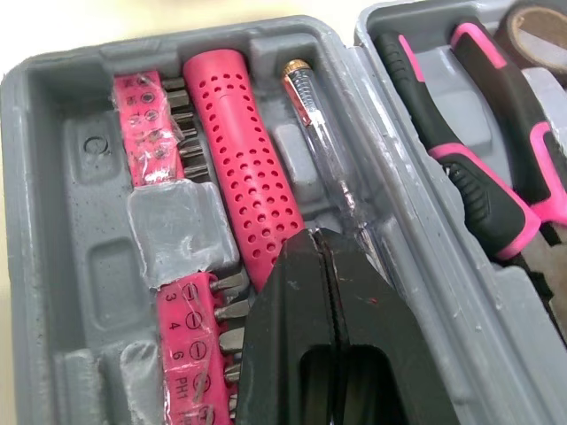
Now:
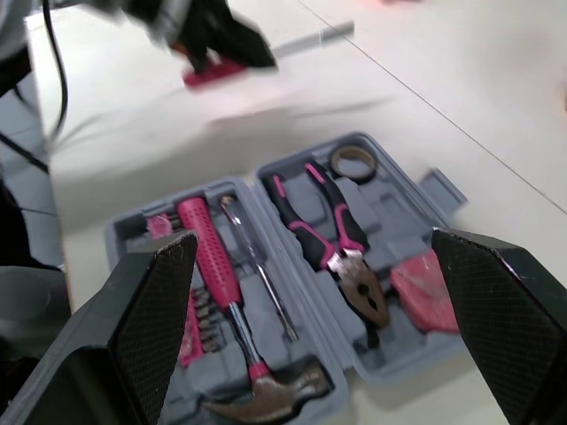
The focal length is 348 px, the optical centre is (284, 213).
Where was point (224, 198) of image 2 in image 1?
[292, 64]
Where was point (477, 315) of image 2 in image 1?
on the gripper
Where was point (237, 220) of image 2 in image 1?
[320, 119]
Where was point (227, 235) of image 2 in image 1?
[292, 148]
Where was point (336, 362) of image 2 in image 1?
out of view
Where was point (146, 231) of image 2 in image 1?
[111, 107]
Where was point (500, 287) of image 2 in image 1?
on the gripper
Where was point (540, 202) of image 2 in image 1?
out of view
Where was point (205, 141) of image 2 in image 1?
out of view
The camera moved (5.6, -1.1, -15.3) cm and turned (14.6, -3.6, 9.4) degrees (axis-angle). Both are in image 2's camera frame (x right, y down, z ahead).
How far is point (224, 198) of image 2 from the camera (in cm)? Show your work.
Match in image 1: (292, 64)
Lens distortion: small
Without the rotation = (292, 64) rotated by (-14.6, 3.6, -9.4) degrees = (297, 159)
Shift in x = 297 - 224 = 73 px
Pixels from centre = 297 - 284 = 13 px
Depth = (focal length · move right - pixels from centre · move ahead) / shift = (348 · 5.6 - 13 · (-15.3)) / 73 = (1948.8 - (-198.9)) / 73 = 2147.7 / 73 = 29.4 cm
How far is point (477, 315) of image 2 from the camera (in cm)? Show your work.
Match in image 1: it moves with the camera, so can't triangulate
Depth ≈ 8.0 cm
